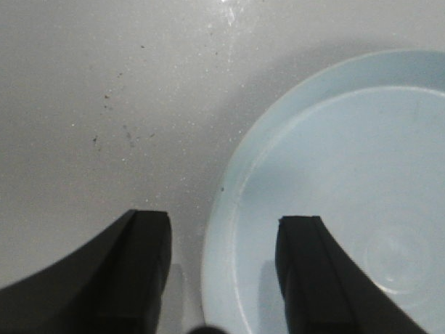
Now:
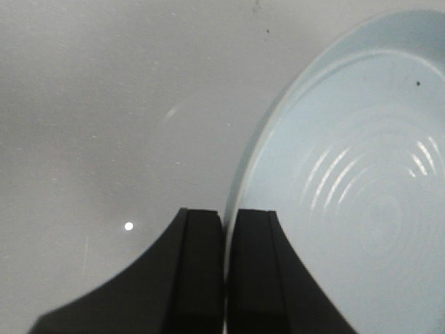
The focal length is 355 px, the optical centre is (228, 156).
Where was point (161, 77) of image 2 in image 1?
out of view
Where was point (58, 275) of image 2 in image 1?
out of view
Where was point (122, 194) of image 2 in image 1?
out of view
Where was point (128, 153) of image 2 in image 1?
out of view
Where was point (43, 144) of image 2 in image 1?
out of view
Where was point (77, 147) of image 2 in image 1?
out of view
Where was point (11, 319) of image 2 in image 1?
out of view
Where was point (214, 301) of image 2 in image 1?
on the gripper
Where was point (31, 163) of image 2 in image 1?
out of view
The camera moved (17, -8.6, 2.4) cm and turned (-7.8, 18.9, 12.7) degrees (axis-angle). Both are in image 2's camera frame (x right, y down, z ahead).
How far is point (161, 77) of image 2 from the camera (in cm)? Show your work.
In image 1: out of view, so can't triangulate
Depth ≈ 20.3 cm
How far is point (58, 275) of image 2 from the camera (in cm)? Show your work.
In image 1: out of view, so can't triangulate
Depth ≈ 18.7 cm
